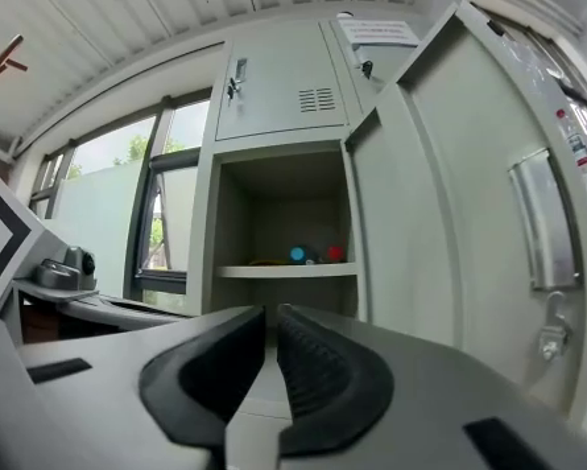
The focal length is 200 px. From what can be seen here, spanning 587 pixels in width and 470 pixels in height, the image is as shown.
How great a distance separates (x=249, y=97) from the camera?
35.9 cm

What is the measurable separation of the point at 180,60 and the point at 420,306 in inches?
74.02

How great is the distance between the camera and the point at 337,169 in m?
0.463

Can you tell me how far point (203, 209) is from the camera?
1.059 feet

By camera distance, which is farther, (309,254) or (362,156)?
(309,254)

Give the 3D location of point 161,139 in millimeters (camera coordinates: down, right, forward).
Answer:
(-731, -1025, 1244)

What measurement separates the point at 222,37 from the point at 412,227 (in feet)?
5.546

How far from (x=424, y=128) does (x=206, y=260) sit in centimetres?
35.2

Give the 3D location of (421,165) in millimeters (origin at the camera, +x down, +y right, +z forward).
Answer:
(-67, 132, 180)

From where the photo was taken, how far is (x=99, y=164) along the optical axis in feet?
4.475

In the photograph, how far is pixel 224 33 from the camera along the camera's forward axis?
0.931 m

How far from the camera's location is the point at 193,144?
127.6 cm

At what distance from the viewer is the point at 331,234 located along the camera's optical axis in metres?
0.712

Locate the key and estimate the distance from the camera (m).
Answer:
(238, 82), 0.370 m

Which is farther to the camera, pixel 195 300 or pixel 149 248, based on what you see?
pixel 149 248

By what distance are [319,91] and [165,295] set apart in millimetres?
1415

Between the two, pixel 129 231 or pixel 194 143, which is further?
pixel 194 143

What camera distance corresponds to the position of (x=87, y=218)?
49.00 inches
